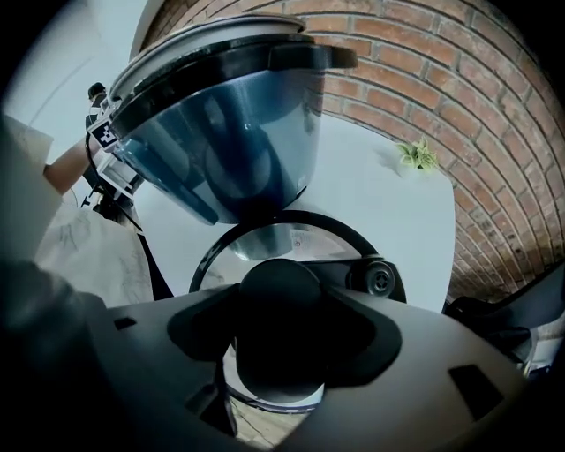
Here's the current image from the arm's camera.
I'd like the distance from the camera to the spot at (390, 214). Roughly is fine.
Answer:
19 centimeters.
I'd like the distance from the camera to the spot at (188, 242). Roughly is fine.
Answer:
22 centimeters.
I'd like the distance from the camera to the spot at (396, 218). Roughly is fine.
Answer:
19 centimeters.
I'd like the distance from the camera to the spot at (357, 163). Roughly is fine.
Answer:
25 centimeters.
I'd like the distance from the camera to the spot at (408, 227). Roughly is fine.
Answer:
18 centimeters.
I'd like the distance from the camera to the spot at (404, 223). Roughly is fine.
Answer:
18 centimeters.
